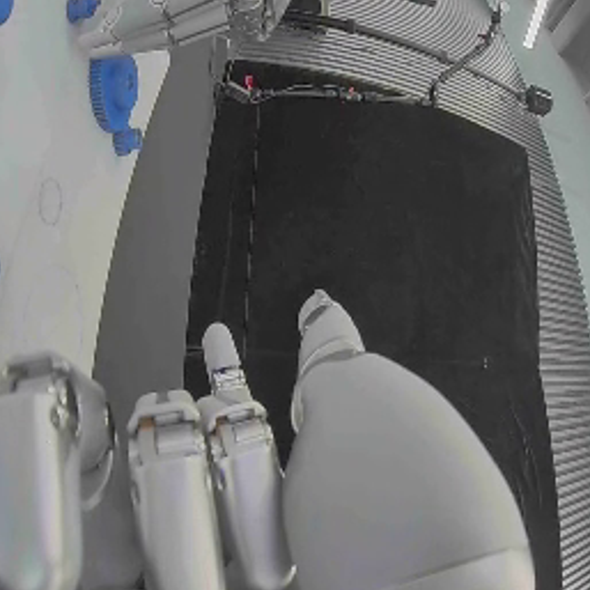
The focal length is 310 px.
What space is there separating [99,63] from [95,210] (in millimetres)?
91

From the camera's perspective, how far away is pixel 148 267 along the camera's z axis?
36.8 cm

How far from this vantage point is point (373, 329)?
1.002 meters

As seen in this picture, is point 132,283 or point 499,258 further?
point 499,258

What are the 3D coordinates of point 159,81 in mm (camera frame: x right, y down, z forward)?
(-161, -207, 327)

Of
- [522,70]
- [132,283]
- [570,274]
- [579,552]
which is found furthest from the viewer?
[522,70]

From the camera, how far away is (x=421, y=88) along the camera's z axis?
47.61 inches

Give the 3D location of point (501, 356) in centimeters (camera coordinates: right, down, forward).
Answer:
(81.5, 17.4, 104.5)

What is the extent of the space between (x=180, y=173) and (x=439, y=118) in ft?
3.729

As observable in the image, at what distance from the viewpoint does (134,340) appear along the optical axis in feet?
1.090

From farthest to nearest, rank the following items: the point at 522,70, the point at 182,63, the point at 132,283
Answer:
the point at 522,70 > the point at 182,63 > the point at 132,283

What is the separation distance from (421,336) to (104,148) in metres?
1.010

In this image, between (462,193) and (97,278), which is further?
(462,193)

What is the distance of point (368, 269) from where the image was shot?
3.399ft

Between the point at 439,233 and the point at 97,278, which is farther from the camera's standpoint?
the point at 439,233

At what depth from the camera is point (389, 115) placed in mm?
1145

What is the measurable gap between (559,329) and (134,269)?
1.643m

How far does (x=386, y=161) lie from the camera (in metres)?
1.107

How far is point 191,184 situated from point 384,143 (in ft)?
2.682

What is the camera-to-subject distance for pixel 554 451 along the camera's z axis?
97.7 centimetres

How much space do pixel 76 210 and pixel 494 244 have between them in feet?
4.414

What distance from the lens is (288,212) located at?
1.048 metres

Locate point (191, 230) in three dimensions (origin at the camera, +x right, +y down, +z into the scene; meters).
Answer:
(-0.203, -0.104, 0.596)
